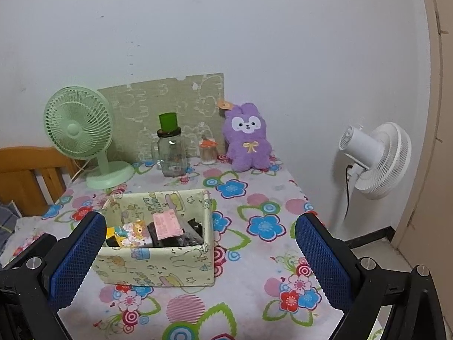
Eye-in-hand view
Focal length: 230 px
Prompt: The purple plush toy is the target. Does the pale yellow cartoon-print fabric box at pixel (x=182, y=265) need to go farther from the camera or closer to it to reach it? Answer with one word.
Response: Farther.

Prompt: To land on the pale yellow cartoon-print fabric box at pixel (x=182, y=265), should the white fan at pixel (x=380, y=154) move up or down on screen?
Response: Down.

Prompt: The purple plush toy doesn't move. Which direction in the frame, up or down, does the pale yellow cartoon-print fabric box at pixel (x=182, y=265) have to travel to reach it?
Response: Up.

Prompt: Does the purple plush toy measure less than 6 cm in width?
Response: No.

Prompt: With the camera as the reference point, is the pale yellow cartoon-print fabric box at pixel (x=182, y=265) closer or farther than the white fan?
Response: Closer.

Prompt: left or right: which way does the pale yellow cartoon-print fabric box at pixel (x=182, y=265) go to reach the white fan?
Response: Right.

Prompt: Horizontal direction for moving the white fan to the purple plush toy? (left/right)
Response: Left.

